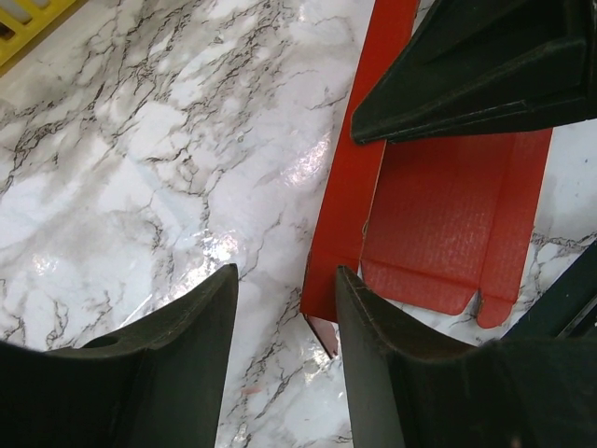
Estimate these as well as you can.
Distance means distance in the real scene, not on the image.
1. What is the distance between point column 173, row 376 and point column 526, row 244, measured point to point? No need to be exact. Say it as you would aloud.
twenty-four centimetres
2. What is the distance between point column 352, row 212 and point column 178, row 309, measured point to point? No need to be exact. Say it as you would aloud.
eight centimetres
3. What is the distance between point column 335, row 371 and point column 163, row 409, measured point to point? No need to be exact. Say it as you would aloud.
eighteen centimetres
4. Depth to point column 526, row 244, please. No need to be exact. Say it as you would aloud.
twenty-four centimetres
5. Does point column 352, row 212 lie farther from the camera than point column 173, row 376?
yes
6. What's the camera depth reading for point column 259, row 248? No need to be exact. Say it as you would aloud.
twenty-four centimetres
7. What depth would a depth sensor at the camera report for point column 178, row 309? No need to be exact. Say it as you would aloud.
ten centimetres
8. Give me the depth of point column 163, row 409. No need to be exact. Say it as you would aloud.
seven centimetres
